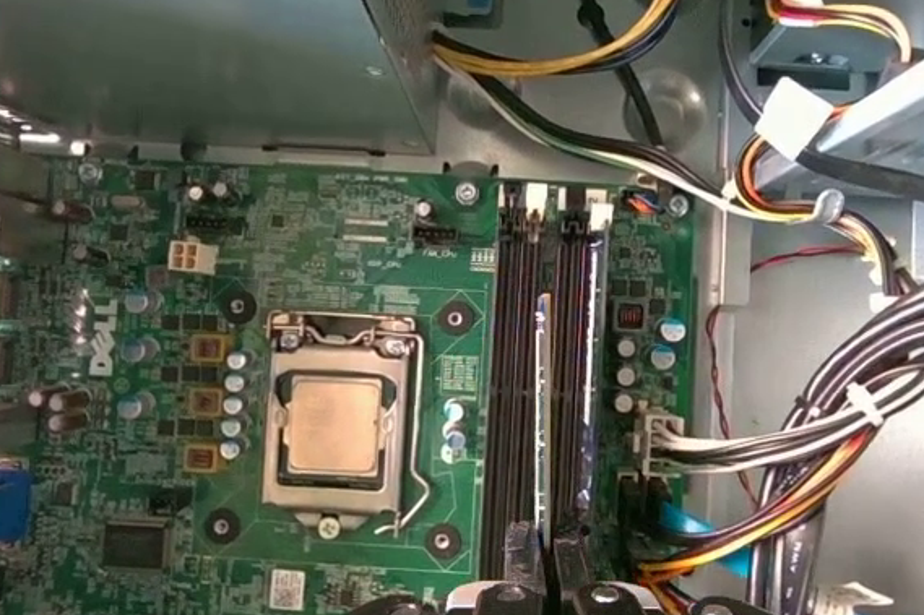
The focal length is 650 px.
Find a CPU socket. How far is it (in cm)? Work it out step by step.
Position in the image: (343, 369)
Edge pixels: (339, 518), (346, 315)
Apparent span = √((346 - 339)² + (518 - 315)²) = 203 px
Physical span ≈ 6.8 cm
Depth = focal length · physical span / apparent span = 650 · 6.8 / 203 = 21.8 cm
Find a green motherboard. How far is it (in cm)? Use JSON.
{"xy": [156, 539], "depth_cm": 21.6}
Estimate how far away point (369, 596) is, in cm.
21.6
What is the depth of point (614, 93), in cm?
23.7
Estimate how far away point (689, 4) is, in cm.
23.8
